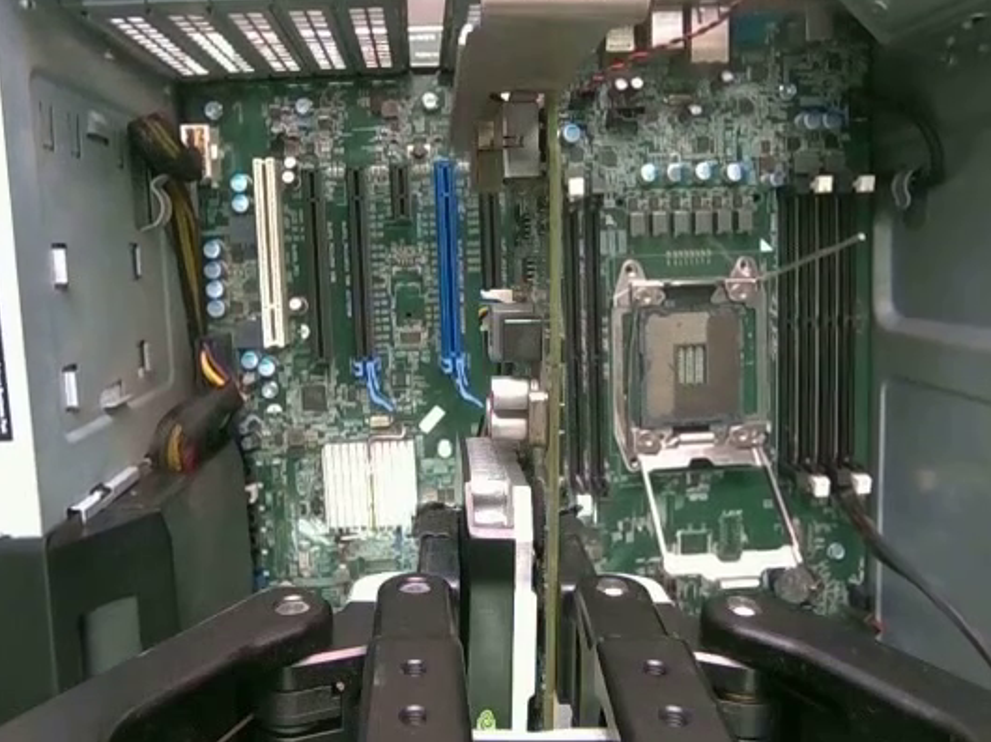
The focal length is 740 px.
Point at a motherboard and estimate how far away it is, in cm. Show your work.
Pixel: (358, 258)
Opposite edges: (210, 318), (868, 312)
Apparent span = √((868 - 210)² + (318 - 312)²) = 658 px
True span ≈ 31.9 cm
Depth = focal length × true span / apparent span = 740 × 31.9 / 658 = 35.9 cm
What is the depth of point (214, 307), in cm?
34.1
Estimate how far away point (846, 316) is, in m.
0.358
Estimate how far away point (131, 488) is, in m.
0.262
